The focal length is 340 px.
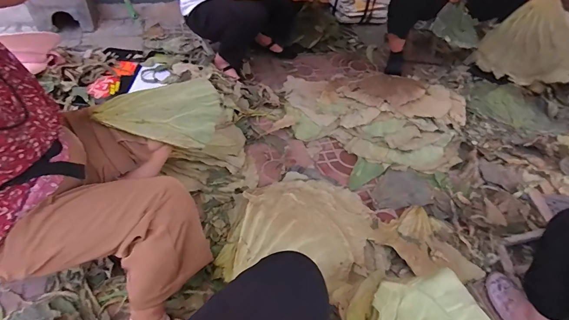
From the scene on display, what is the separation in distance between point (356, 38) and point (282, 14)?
2.236 feet

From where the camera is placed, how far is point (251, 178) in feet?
4.147

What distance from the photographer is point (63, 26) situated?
2007mm

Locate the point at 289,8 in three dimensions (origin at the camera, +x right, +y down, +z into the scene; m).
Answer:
(0.027, -0.749, 1.705)

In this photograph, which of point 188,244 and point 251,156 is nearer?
point 188,244

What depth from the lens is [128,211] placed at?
0.686m

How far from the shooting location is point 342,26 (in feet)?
7.431

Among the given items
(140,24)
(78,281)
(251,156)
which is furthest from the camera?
(140,24)

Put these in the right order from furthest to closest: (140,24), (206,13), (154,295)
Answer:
(140,24)
(206,13)
(154,295)

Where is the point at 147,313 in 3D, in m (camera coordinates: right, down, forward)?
(-0.310, 0.347, 0.780)

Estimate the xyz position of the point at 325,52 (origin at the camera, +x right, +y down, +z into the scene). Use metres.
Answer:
(0.239, -0.619, 1.983)

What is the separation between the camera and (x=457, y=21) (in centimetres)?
150.8

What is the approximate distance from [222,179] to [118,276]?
0.420m

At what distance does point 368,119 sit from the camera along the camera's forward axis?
4.793ft

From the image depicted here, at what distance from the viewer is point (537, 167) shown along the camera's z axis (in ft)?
4.784

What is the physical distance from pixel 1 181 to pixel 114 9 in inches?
76.38

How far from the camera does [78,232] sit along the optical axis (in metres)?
0.667

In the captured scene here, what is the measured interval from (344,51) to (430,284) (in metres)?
1.633

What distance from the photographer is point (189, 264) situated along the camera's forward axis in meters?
0.783

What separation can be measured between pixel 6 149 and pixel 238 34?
1.084 meters

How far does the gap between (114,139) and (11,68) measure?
240mm

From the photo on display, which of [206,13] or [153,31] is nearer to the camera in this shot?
[206,13]

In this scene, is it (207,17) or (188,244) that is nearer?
(188,244)
